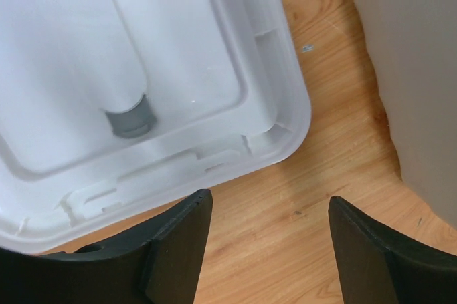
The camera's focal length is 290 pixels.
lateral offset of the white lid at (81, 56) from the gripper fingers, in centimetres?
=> It's 11.3cm to the left.
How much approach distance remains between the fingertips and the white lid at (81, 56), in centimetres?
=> That'd be 7.4cm.
